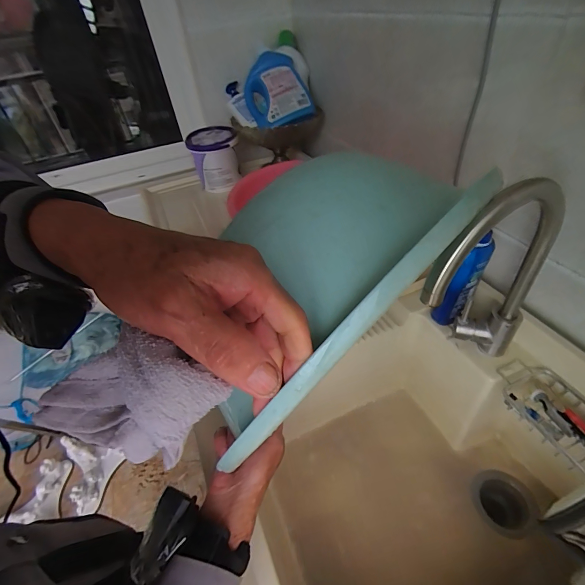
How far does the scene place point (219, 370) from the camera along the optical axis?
0.497ft

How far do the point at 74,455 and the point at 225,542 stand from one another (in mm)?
1316

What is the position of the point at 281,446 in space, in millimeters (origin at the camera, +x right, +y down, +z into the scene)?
(-13, 180, 388)

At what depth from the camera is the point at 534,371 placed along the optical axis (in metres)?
0.55

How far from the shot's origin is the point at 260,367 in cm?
15.6

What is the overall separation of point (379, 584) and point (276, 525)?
0.611ft

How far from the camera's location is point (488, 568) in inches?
20.76

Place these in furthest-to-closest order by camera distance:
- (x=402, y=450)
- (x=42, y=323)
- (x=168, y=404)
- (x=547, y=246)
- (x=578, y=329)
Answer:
(x=402, y=450) > (x=578, y=329) > (x=547, y=246) > (x=42, y=323) > (x=168, y=404)

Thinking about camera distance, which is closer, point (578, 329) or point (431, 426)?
point (578, 329)

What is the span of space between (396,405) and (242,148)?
2.756ft

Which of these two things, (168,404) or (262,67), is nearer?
(168,404)

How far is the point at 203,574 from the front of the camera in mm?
288

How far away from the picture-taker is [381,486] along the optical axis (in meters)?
0.62

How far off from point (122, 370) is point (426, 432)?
69.1 cm

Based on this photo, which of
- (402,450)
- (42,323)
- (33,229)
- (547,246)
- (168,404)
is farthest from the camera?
(402,450)

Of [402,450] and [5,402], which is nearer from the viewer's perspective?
[402,450]

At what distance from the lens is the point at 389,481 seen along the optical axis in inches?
24.54

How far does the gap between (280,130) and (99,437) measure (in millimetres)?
922

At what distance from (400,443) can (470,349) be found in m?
0.24

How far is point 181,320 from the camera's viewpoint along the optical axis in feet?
0.48

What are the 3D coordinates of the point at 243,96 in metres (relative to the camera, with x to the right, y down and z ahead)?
(-0.147, -0.586, 0.992)

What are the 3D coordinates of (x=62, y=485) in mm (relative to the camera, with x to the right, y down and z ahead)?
(-873, 734, 1260)

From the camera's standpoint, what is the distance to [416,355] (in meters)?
0.69
